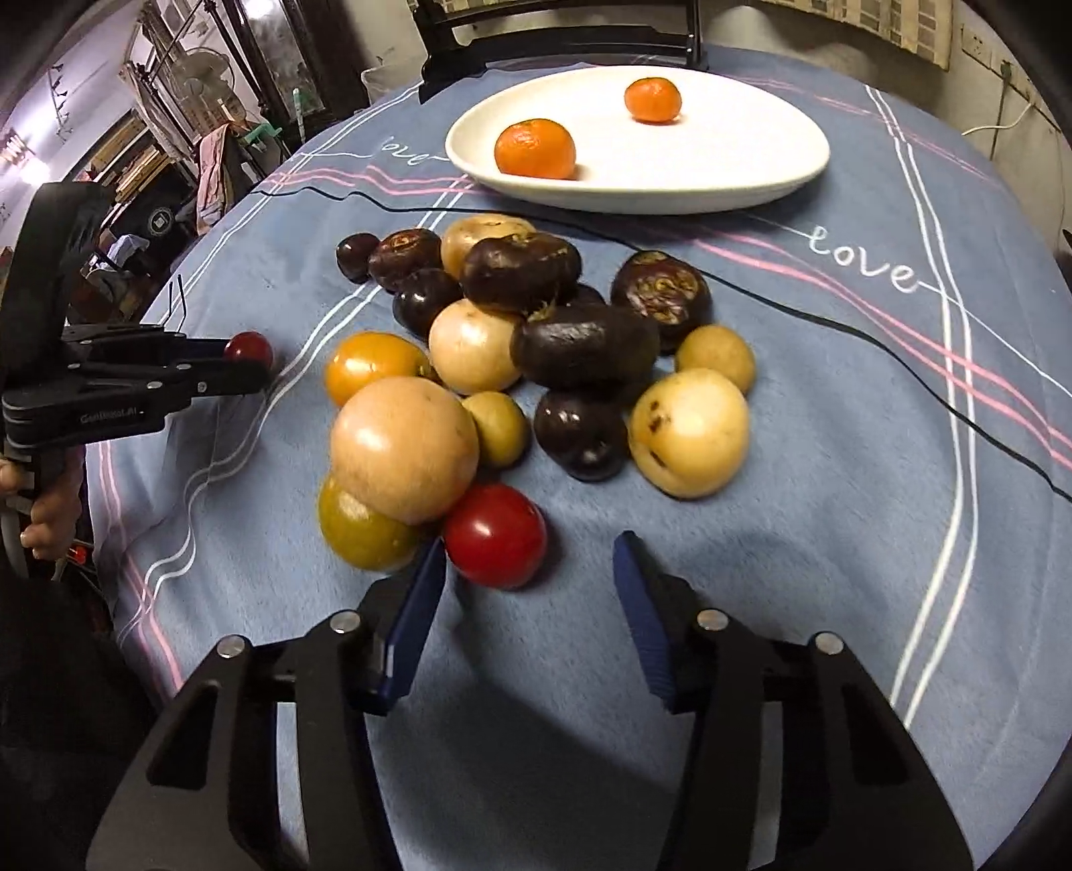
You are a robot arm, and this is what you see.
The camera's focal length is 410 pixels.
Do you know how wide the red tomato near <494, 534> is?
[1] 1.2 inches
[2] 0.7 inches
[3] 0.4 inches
1

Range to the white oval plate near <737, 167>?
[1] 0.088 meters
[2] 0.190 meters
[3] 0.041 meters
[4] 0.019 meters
2

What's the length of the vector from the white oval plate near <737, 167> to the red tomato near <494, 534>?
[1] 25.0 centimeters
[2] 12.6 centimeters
1

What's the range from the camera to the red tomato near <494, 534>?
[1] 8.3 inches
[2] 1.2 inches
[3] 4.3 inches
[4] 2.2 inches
3

